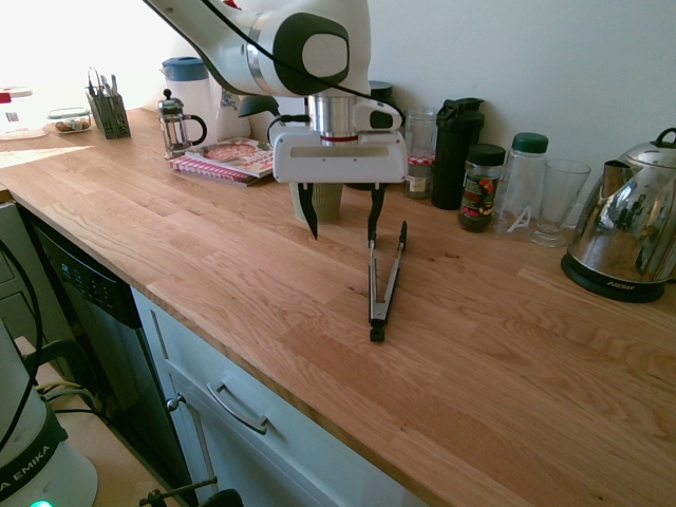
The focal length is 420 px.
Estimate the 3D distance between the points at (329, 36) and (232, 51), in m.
0.117
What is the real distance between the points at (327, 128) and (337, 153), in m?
0.049
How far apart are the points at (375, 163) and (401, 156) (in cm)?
3.9
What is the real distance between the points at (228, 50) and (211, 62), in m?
0.038
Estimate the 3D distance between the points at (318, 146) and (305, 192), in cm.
7.5
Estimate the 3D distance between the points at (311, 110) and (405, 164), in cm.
15.1
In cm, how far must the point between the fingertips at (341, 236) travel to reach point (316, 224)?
4.7
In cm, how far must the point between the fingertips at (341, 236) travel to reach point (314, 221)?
5.3
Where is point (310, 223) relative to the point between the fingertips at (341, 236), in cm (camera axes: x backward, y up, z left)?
1.8, 1.9, 5.0
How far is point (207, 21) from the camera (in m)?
0.492
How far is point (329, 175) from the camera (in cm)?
61.6
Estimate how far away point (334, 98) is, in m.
0.543
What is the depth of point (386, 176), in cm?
61.1
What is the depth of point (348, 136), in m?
0.582
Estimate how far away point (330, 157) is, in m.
0.604
